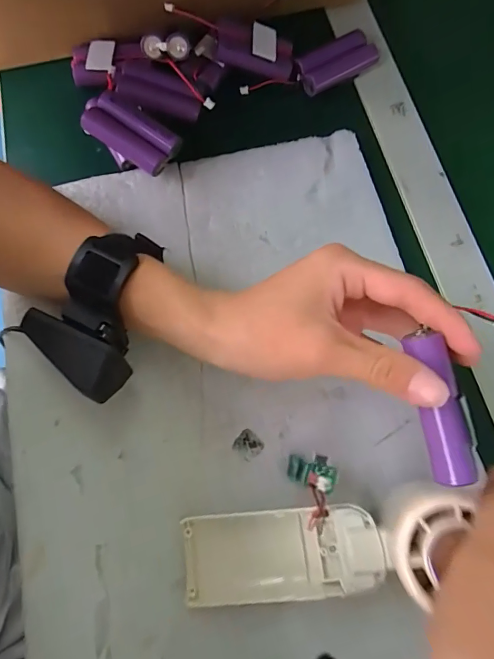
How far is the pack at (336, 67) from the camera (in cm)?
34.9
